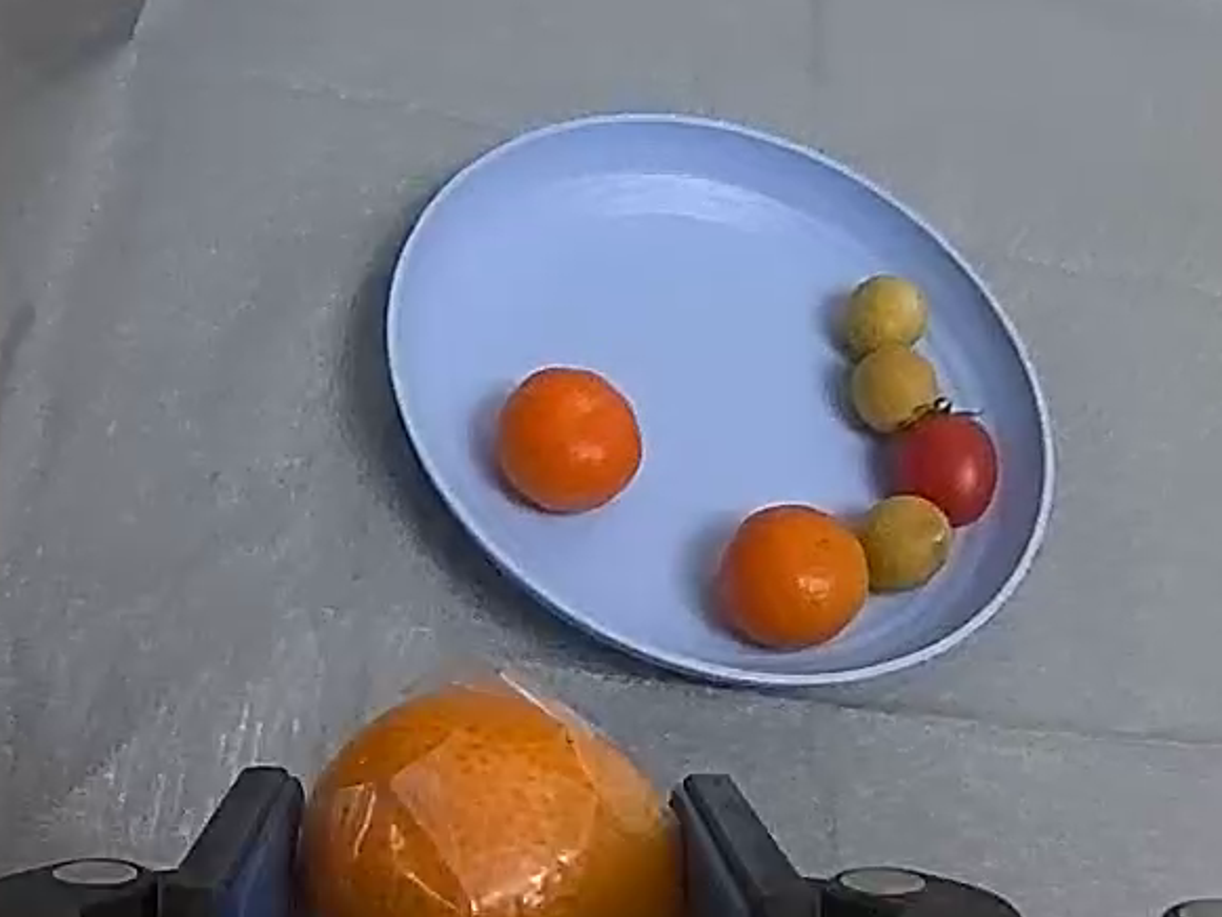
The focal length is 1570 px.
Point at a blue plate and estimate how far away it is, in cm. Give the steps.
Position in the image: (543, 205)
Edges: (418, 215), (1012, 591)
Apparent span = sqrt((1012 - 418)^2 + (591 - 215)^2) = 703 px
Actual span ≈ 19.7 cm
Distance from the camera = focal length * actual span / apparent span = 1570 * 19.7 / 703 = 44.0 cm
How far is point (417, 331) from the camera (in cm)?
42.7
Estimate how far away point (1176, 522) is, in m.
0.46
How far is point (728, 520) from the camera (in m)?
0.43
